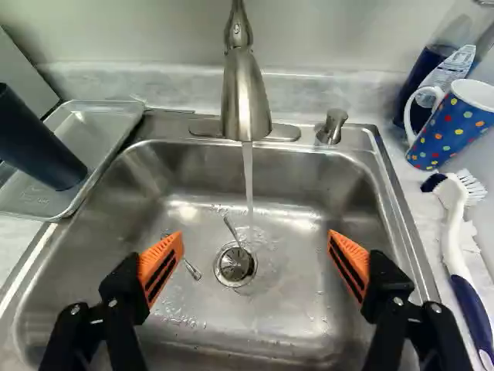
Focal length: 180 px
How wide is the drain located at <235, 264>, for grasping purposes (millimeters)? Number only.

106

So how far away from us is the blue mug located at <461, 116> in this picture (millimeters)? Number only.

262

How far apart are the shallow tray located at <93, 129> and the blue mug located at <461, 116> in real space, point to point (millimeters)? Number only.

726

